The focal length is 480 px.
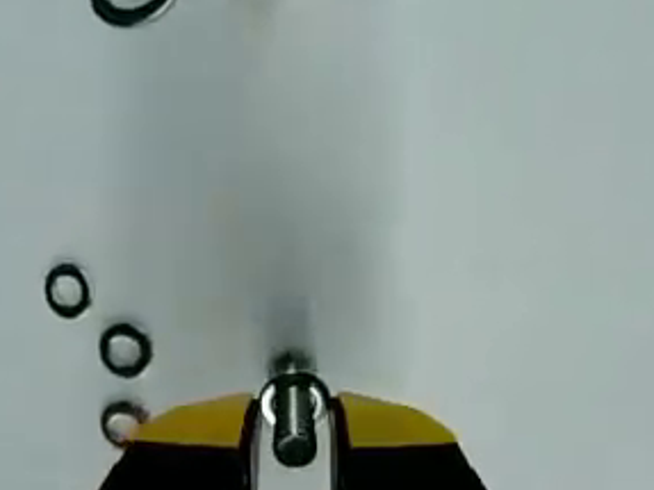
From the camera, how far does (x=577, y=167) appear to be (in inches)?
6.59

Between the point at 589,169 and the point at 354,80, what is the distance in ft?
0.323

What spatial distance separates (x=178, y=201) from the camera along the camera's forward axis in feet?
0.509

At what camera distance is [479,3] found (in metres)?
0.163

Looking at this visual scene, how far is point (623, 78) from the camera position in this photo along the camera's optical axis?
0.556ft

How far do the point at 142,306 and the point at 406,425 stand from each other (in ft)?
0.323

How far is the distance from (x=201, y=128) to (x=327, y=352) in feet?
0.284

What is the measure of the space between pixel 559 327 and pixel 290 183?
0.114m

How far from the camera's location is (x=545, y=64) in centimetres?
16.6

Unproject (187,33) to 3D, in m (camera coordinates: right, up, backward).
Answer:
(-0.049, 0.075, -0.154)

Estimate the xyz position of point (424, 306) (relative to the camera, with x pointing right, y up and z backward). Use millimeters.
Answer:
(34, -21, -163)

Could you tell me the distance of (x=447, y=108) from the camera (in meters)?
0.162

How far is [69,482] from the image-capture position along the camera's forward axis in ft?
0.502

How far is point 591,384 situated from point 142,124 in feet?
0.652

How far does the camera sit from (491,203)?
164 mm

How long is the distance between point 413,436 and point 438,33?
0.449ft

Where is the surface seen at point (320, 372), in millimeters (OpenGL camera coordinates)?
(-2, -43, -160)

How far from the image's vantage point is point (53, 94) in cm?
15.0
